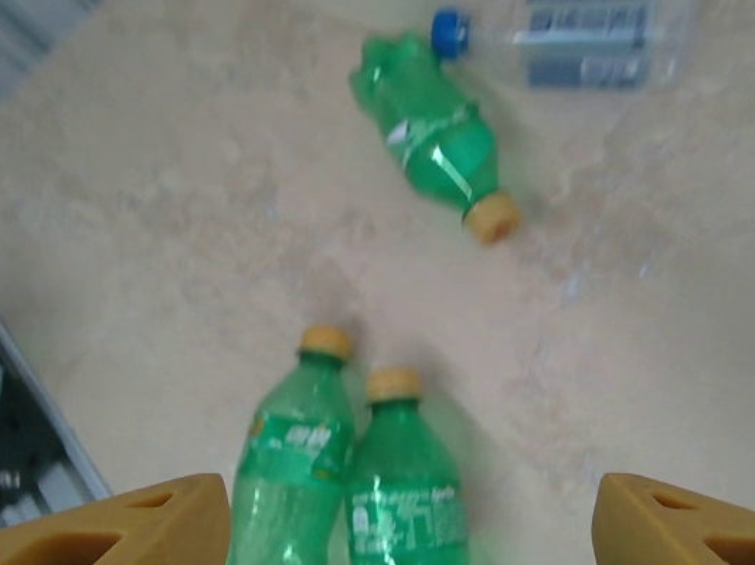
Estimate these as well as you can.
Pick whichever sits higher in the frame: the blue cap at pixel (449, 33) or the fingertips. The blue cap at pixel (449, 33).
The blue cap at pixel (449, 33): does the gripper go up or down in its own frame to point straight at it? Up.
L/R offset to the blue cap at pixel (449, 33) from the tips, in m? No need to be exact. 0.02 m to the right.
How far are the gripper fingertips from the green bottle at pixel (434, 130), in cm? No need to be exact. Around 27 cm.
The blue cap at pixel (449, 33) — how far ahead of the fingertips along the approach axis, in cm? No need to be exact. Around 35 cm.
